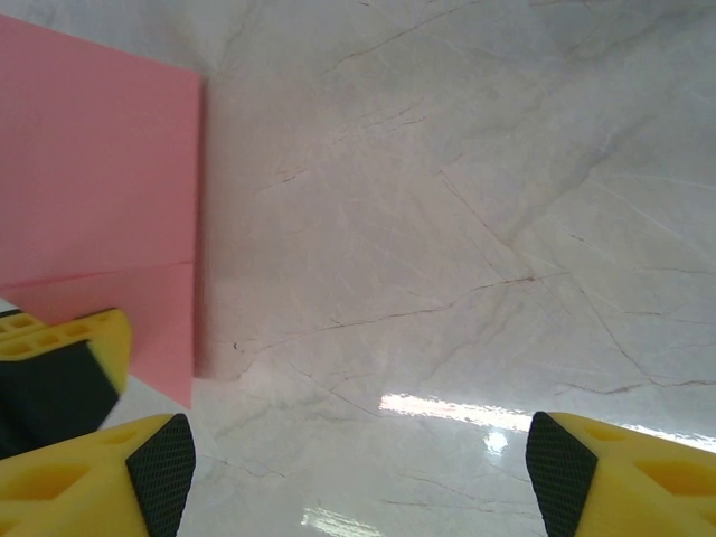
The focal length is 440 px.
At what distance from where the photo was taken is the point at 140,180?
22.7 centimetres

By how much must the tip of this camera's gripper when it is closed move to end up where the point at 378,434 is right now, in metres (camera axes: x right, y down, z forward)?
(0.012, 0.051, 0.137)

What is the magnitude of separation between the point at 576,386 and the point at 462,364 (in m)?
0.047

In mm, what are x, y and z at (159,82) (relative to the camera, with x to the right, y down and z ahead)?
(-100, -98, 227)

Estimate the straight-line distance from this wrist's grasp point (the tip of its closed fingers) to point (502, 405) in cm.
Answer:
12.2

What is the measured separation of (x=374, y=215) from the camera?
20.7 cm

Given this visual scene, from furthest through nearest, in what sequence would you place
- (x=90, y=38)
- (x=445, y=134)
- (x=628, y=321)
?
(x=90, y=38), (x=445, y=134), (x=628, y=321)

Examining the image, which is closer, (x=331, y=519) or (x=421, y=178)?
(x=421, y=178)

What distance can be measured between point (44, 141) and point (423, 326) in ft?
0.620

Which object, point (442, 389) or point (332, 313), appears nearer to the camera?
point (442, 389)

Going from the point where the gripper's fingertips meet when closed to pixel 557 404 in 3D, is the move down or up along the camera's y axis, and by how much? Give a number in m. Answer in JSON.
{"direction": "down", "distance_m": 0.021}

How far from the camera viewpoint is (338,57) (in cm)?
20.1

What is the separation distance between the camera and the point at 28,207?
191 millimetres

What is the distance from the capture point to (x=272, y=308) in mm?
251

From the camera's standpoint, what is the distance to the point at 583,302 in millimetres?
169

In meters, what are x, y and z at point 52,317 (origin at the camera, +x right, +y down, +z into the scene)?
(-0.141, 0.022, 0.205)

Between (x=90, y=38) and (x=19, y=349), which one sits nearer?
(x=19, y=349)

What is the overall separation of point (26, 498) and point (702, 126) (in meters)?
0.198

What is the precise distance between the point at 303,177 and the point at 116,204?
0.095 m

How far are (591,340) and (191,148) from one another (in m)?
0.221

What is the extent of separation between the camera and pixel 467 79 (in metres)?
0.175

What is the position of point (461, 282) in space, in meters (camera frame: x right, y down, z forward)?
(0.047, 0.005, 0.192)

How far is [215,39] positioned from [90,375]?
7.08 inches

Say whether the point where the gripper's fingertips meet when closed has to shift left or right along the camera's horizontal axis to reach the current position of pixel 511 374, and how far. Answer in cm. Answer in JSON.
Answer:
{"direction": "right", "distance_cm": 6.7}

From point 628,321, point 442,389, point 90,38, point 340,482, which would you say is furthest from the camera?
point 90,38

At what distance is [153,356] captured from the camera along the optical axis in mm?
251

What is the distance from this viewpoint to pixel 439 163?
0.187 m
